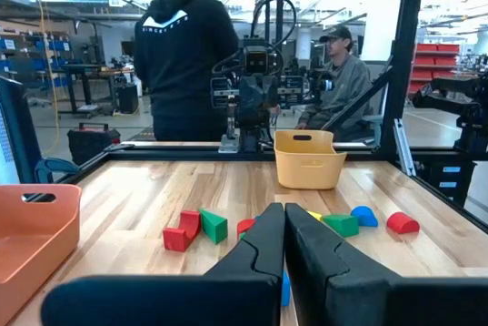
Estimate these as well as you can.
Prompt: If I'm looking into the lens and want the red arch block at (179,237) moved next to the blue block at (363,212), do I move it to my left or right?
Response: Left.

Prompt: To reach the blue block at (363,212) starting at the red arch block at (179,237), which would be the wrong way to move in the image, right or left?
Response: Left.

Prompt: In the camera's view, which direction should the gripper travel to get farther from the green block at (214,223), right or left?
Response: Right.

